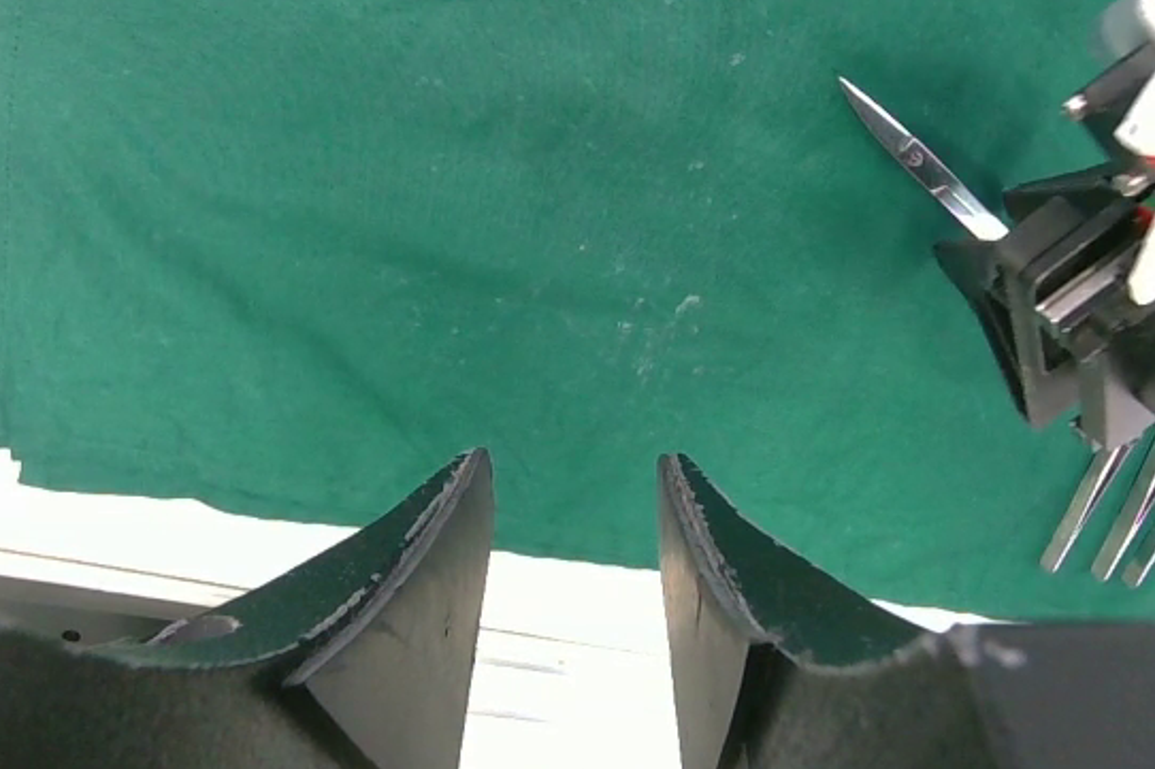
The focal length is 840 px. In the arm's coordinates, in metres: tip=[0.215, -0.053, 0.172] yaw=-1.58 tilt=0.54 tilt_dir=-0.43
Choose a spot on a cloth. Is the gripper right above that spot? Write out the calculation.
Cloth: at (393, 162)
Spot straight below the gripper: (490, 249)
Error right in the image ≈ -0.030 m
Error up in the image ≈ 0.031 m
Image right, in the arm's axes = (cos(yaw), sin(yaw)) = (cos(-1.58), sin(-1.58)) = (-0.009, -1.000)
Image up, in the arm's axes = (-sin(yaw), cos(yaw)) = (1.000, -0.009)
Move = error right · image right + error up · image up = -0.030 · (-0.009, -1.000) + 0.031 · (1.000, -0.009) = (0.031, 0.030) m
Target = tip + move = (0.215, -0.053) + (0.031, 0.030) = (0.246, -0.023) m
Length of the move = √(0.031² + 0.030²) = 0.043 m
Lined up (within 0.02 m)? 0.043 ≥ 0.02, so no
